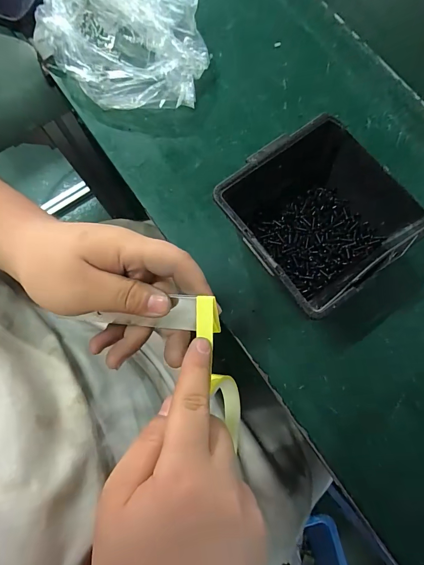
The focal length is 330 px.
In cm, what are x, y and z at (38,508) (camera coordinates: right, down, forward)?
(-9.5, 12.4, 17.9)

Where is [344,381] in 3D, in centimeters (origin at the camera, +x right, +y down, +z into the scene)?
(10.7, 8.0, 26.0)

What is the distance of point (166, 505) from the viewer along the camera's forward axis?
148 millimetres

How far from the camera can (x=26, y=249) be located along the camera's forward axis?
20.7 cm

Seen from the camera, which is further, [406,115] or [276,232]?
[406,115]

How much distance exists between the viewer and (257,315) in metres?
0.274

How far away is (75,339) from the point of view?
28.2 centimetres

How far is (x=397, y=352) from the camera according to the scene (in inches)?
10.49

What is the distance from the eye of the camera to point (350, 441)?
0.251 m

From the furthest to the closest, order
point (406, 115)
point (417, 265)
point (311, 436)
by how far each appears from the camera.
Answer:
1. point (406, 115)
2. point (417, 265)
3. point (311, 436)

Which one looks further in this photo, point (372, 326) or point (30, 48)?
point (30, 48)

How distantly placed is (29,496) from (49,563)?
0.117ft

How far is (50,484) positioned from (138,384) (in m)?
0.112

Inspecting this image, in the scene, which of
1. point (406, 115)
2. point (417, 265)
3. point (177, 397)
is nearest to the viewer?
point (177, 397)

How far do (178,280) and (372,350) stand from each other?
0.574 ft

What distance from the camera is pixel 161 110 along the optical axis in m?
0.318

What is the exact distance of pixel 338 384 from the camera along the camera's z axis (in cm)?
25.9

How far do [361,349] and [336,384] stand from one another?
3.7cm

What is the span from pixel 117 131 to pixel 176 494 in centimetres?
31.2

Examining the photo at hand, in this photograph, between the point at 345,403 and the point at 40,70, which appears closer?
the point at 345,403

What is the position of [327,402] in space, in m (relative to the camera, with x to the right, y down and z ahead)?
(0.092, 0.096, 0.256)

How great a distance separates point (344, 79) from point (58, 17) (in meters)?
0.285

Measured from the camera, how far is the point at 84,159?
45.1 centimetres
